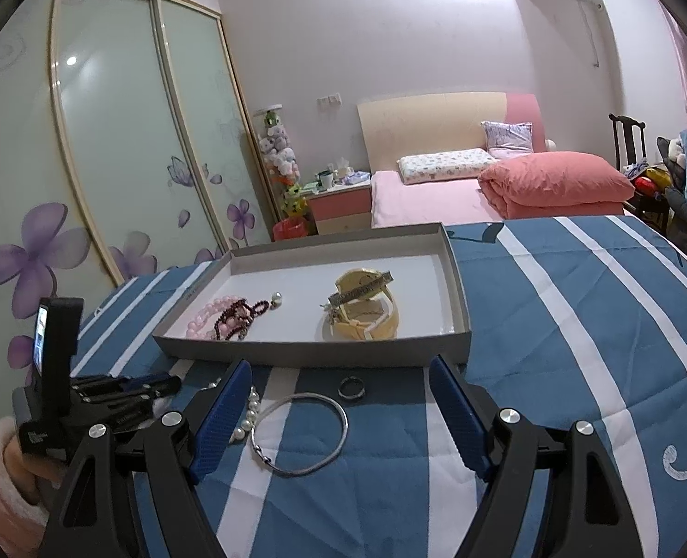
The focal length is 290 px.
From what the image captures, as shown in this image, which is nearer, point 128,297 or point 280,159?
point 128,297

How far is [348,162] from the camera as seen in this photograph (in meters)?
2.11

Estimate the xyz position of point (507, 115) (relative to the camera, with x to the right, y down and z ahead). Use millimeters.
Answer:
(1240, -1247, 1643)

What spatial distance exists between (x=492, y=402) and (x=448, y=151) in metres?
2.15

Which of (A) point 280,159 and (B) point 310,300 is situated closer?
(B) point 310,300

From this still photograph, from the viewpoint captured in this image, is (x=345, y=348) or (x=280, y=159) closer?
(x=345, y=348)

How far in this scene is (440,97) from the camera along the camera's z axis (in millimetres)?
1701

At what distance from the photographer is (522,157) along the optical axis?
1050mm

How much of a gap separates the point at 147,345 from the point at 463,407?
15.34 inches

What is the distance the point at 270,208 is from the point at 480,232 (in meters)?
2.17

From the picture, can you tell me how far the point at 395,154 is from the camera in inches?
77.59

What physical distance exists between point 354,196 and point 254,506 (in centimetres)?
191.7

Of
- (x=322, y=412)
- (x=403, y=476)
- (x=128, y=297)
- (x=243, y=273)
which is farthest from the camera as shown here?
(x=128, y=297)

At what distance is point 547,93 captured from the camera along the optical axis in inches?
59.02

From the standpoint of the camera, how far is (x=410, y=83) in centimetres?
172.4

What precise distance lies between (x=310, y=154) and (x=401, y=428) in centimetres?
225.1

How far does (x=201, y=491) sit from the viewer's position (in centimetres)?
14.3

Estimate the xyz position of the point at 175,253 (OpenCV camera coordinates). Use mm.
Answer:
(-832, -131, 1237)

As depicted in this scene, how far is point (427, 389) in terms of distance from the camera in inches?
7.46

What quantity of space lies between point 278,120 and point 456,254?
2013mm

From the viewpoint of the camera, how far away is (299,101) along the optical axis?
189.0cm

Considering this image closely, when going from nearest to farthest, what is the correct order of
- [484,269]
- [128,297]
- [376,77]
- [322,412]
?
[322,412], [484,269], [128,297], [376,77]

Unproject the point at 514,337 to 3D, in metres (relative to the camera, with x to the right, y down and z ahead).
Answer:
(0.144, 0.049, 0.206)
